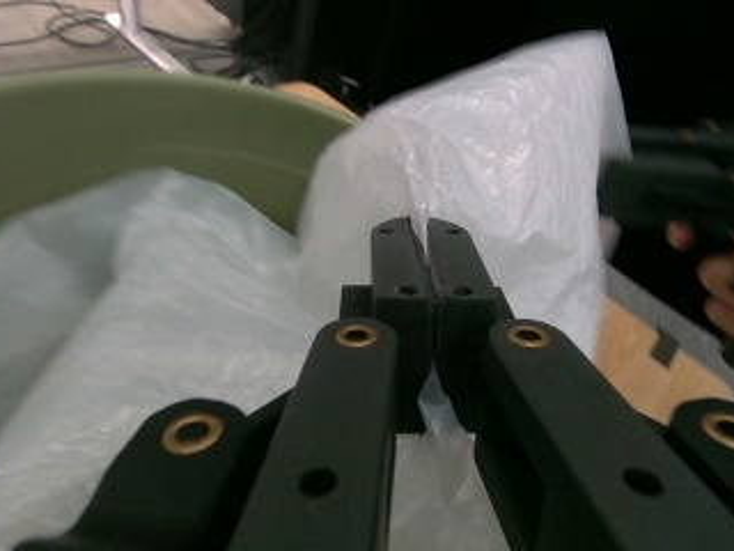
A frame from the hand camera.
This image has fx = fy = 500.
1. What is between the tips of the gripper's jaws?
A thin plastic bag
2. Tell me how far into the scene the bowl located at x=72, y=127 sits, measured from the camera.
~18.8 centimeters
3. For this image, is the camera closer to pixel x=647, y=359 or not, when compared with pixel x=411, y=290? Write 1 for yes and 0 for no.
0
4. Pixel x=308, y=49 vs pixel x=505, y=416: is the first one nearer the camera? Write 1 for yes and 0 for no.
0
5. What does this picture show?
A black gripper pinches a translucent white plastic bag beside a green container, with part of a hand and another dark object at the right and cables in the background.
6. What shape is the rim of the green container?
Round and curved
